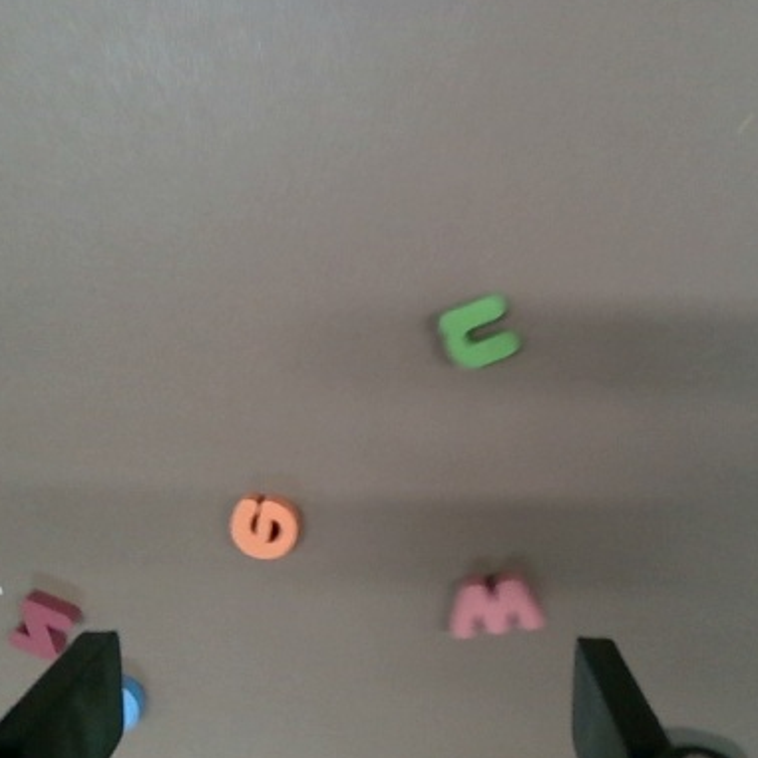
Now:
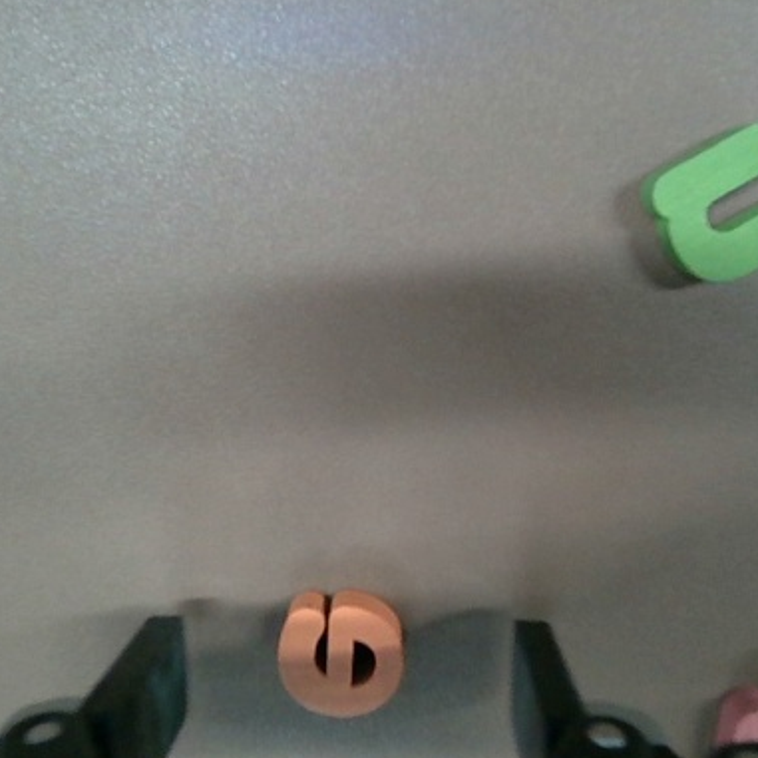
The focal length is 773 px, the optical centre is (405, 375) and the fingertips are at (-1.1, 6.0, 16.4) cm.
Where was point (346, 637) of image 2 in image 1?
[268, 517]
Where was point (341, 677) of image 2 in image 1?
[263, 536]
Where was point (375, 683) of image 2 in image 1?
[281, 542]
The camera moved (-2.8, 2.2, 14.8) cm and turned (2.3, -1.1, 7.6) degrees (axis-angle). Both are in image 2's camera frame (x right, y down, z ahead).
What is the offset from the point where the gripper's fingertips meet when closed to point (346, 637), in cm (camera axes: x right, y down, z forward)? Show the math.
Same point in image 1: (268, 517)
Lens distortion: small
Corrected for the turn = (268, 517) rotated by (-2.3, 1.1, -7.6) degrees = (304, 565)
Disparity in y = 565 - 637 = -72 px
Pixels from centre = 565 - 375 = 190 px
Depth = (focal length * move down - pixels from centre * move ahead) / disparity = (773 * 2.2 - 190 * 14.8) / (-72) = (1700.6 - 2812) / (-72) = -1111.4 / (-72) = 15.4 cm
Right of the camera = (x - centre x) * depth / focal length = (346 - 405) * 15.4 / 773 = -1.2 cm
Down from the camera = (y - centre y) * depth / focal length = (637 - 375) * 15.4 / 773 = 5.2 cm
From the fingertips = (right, down, depth) - fingertips = (-1.2, 5.2, 15.4) - (-1.1, 6.0, 16.4) = (-0.1, -0.8, -1.0) cm
Between the fingers? yes
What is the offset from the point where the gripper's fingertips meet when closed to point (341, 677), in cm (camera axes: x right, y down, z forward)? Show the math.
Same point in image 1: (263, 536)
Lens distortion: small
Corrected for the turn = (263, 536) rotated by (-2.3, 1.1, -7.6) degrees = (302, 585)
Disparity in y = 585 - 677 = -92 px
Pixels from centre = 585 - 375 = 210 px
Depth = (focal length * move down - pixels from centre * move ahead) / disparity = (773 * 2.2 - 210 * 14.8) / (-92) = (1700.6 - 3108) / (-92) = -1407.4 / (-92) = 15.3 cm
Right of the camera = (x - centre x) * depth / focal length = (341 - 405) * 15.3 / 773 = -1.3 cm
Down from the camera = (y - centre y) * depth / focal length = (677 - 375) * 15.3 / 773 = 6.0 cm
From the fingertips = (right, down, depth) - fingertips = (-1.3, 6.0, 15.3) - (-1.1, 6.0, 16.4) = (-0.2, 0.0, -1.1) cm
Between the fingers? yes
